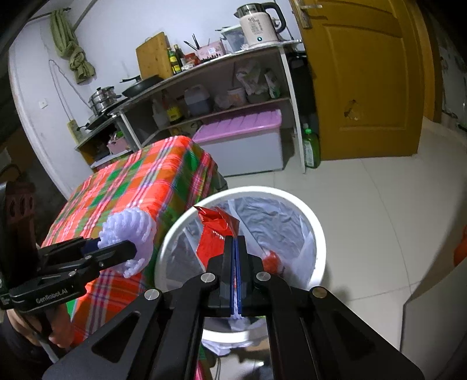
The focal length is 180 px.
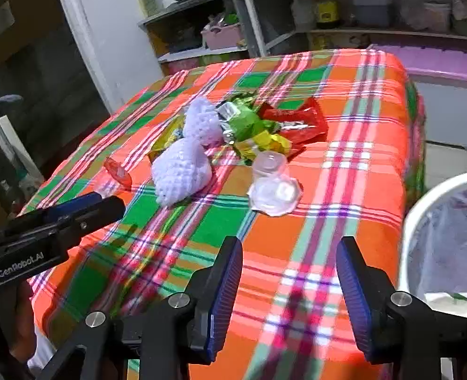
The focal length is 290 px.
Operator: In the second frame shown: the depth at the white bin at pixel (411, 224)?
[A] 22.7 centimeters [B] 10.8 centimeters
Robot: [A] 22.7 centimeters
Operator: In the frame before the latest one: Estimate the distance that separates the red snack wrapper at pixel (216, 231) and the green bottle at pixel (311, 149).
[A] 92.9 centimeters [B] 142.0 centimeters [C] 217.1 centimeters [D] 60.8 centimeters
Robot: [A] 92.9 centimeters
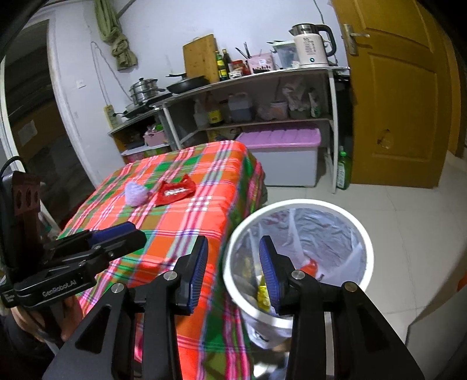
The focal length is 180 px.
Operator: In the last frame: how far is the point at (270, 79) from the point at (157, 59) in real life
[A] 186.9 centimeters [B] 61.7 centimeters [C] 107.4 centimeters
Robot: [C] 107.4 centimeters
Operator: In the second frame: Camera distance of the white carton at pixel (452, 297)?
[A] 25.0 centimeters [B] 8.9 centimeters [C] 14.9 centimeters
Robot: [A] 25.0 centimeters
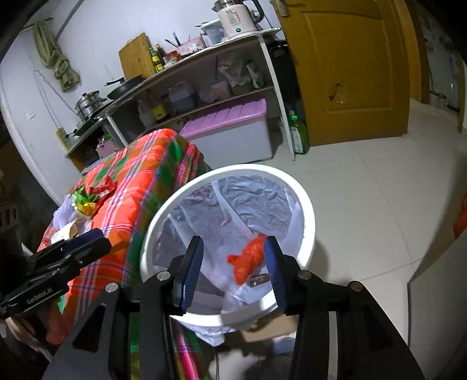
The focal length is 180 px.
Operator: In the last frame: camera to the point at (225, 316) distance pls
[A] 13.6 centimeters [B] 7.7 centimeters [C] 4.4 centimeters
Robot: [A] 13.6 centimeters
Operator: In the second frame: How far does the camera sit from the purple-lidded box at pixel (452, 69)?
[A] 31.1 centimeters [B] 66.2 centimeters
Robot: [B] 66.2 centimeters
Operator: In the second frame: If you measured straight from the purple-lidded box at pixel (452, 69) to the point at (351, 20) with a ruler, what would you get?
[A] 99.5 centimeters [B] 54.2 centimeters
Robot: [B] 54.2 centimeters
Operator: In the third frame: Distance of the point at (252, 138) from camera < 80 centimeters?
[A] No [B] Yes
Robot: [A] No
